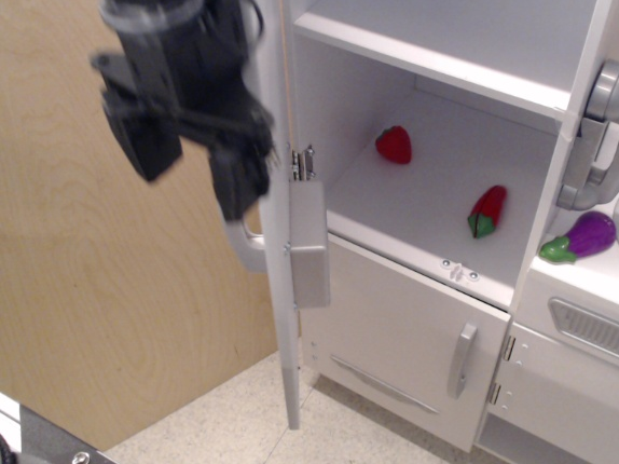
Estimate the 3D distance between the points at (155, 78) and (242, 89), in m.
0.036
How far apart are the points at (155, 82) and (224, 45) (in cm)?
3.3
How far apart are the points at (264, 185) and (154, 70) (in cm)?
8.0
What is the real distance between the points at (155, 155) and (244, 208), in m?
0.062
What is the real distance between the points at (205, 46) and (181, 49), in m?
0.014
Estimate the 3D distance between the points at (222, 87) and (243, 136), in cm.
2.4
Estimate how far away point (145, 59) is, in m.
0.262
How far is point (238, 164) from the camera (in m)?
0.279
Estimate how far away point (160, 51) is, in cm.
25.2
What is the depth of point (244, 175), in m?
0.286
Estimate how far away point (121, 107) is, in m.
0.302
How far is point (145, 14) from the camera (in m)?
0.241
